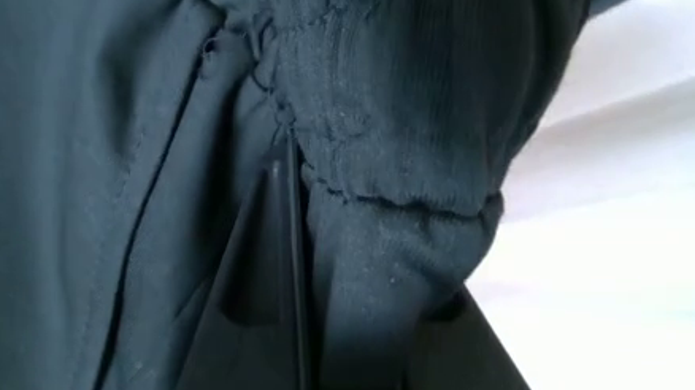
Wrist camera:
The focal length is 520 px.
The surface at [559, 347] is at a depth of 945 millimeters.
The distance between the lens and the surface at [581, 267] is 838 millimeters.
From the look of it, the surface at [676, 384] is 781 millimeters from the camera.
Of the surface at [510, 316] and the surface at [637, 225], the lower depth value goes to the surface at [637, 225].
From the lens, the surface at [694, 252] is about 689 millimeters away.
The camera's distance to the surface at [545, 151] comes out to 806 millimeters.
